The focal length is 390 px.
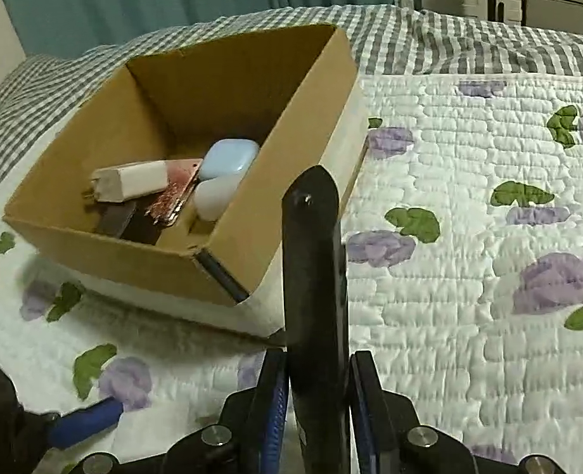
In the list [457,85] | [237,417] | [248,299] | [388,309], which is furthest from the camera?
[457,85]

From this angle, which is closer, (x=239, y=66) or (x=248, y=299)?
(x=248, y=299)

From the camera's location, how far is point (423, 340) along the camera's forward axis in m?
0.193

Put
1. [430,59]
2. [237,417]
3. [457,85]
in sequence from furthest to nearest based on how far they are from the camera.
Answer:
[430,59], [457,85], [237,417]

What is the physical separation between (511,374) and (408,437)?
0.334 feet

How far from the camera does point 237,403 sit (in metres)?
0.089

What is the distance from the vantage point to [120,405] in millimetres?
216

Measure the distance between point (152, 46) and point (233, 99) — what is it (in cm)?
42.4

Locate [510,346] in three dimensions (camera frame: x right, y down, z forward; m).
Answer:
(0.100, 0.050, 0.153)

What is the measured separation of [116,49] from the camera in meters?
0.701

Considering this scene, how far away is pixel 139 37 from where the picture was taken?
2.267 ft

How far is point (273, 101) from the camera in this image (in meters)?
0.309

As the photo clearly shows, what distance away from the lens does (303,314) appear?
0.303ft

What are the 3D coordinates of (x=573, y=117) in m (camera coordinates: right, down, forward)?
(0.241, -0.109, 0.263)

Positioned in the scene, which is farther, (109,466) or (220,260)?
(220,260)

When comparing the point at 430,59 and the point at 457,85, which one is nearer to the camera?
the point at 457,85

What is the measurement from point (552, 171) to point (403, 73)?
187 millimetres

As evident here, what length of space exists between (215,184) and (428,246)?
0.156 meters

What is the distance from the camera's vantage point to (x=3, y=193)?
394 mm

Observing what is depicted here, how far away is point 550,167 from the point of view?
25.7cm

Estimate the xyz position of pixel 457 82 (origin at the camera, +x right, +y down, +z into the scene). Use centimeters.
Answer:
(15.5, -15.0, 32.6)

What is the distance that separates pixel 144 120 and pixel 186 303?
9.02 inches

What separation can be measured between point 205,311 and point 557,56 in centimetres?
37.8
